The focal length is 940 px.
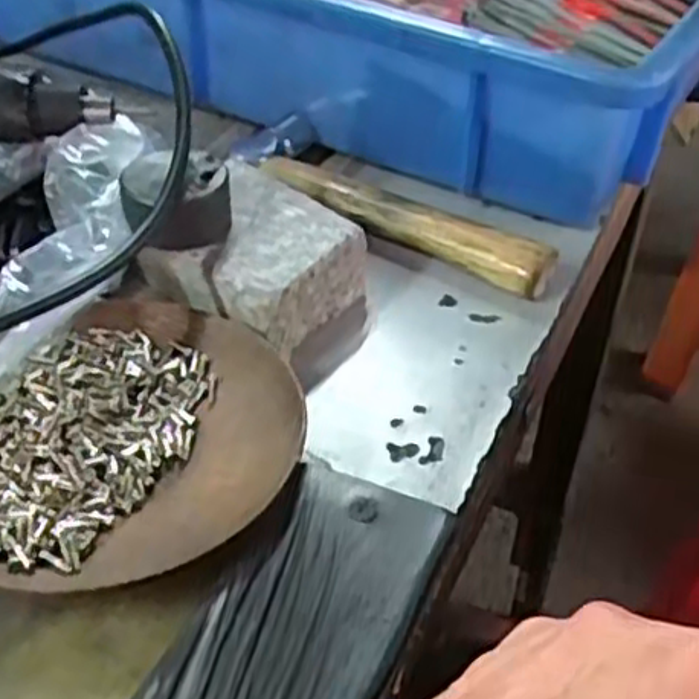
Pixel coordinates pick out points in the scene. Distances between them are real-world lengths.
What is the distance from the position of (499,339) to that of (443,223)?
0.185ft

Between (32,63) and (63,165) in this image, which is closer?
(63,165)

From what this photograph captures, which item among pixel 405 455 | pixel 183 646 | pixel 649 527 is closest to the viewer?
pixel 183 646

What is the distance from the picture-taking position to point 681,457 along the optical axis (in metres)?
1.299

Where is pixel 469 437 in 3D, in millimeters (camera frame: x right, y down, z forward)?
(39, 28, 303)

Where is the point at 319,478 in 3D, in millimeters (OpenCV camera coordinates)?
(-9, 37, 270)

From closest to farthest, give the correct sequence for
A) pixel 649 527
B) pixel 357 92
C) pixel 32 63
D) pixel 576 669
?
pixel 576 669 → pixel 357 92 → pixel 32 63 → pixel 649 527

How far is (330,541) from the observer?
0.253 meters

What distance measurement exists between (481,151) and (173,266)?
14.2 cm

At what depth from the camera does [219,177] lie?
0.327 metres

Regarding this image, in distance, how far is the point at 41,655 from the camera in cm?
23.6

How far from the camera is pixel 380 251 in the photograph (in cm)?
38.3

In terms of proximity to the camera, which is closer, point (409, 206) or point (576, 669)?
point (576, 669)

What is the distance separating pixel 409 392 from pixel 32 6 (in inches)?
12.31

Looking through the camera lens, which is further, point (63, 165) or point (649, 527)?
point (649, 527)

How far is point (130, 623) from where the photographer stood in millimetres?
243

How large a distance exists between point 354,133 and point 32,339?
0.201 metres

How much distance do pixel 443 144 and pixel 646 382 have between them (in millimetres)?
1109

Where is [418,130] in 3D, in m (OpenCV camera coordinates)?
(0.031, -0.098, 0.417)

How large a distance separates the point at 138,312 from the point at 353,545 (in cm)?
12.1

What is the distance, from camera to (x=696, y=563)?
2.429 ft

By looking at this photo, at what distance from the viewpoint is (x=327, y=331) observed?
0.344 metres

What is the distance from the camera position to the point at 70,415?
10.90 inches
